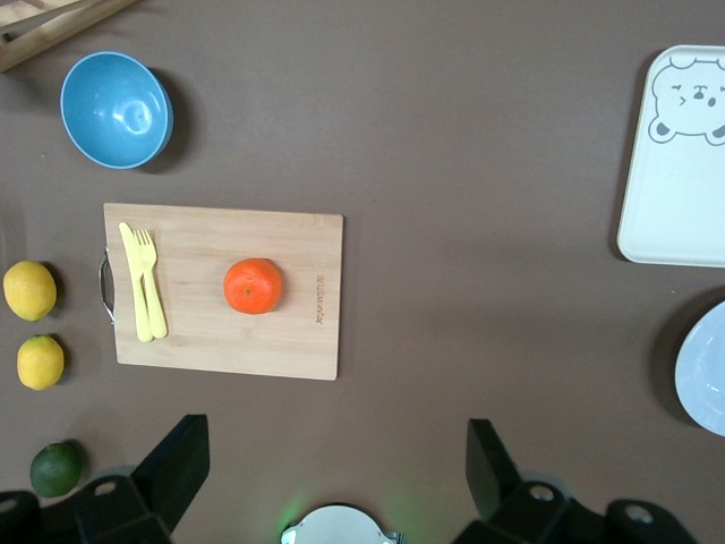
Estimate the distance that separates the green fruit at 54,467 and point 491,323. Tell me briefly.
Going straight from the green fruit at 54,467 to point 491,323 covers 68.6 centimeters.
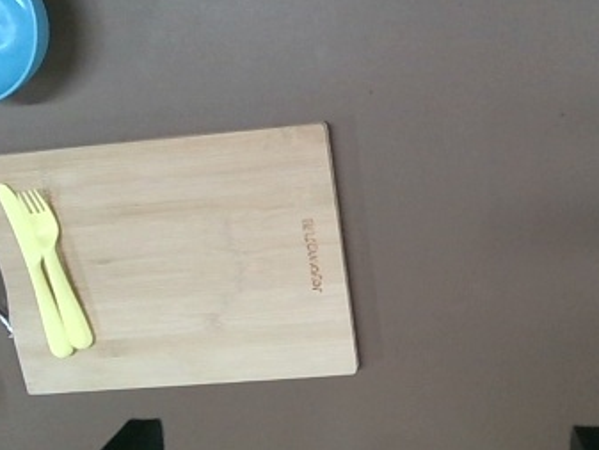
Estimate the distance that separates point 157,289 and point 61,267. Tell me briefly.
Going straight from point 157,289 to point 61,267 covers 9.0 centimeters.
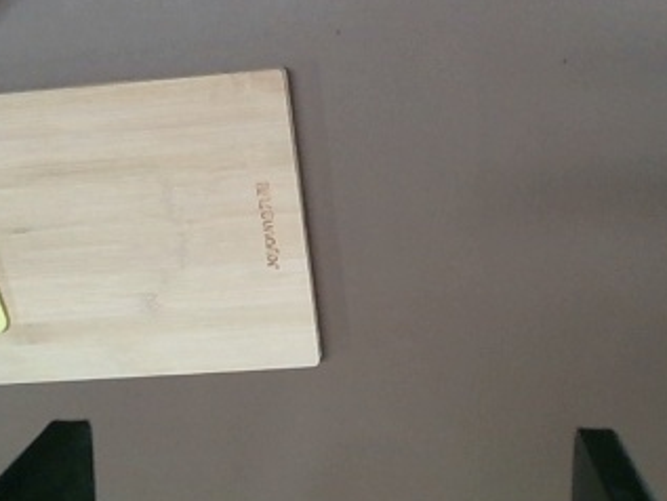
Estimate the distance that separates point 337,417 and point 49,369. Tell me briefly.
Going straight from point 337,417 to point 49,369 covers 24.0 centimeters.
